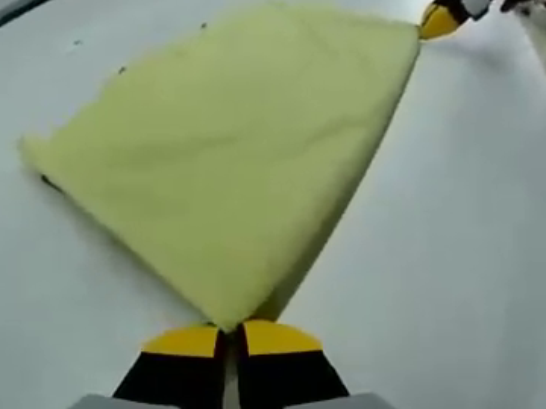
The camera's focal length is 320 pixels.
Does the yellow garment located at (234, 141) lie beyond 35 centimeters of the camera?
Answer:
nope
Estimate the camera's range to the spot at (370, 312).
Answer:
13.0 centimeters
Distance from camera to the spot at (178, 234) minus distance to the spot at (393, 388): what is it?
Answer:
3.2 centimeters
How far away does the spot at (319, 277) sit from the point where this was shot?
Answer:
14.1 centimeters
Which is the far one, the spot at (146, 138) or the spot at (141, 217)?
Answer:
the spot at (146, 138)
How far back from the lens is the spot at (293, 221)?
Answer:
15.0 centimeters
